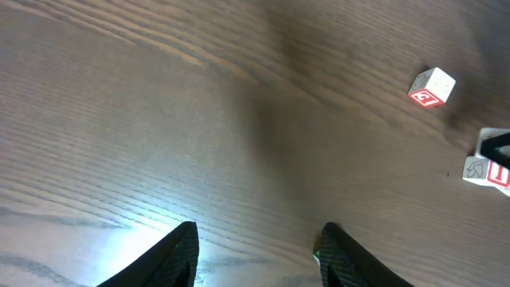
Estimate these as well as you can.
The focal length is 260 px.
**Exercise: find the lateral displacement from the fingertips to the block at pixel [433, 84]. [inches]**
7.7 inches right.

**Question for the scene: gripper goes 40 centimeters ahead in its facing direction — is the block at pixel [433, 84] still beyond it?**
no

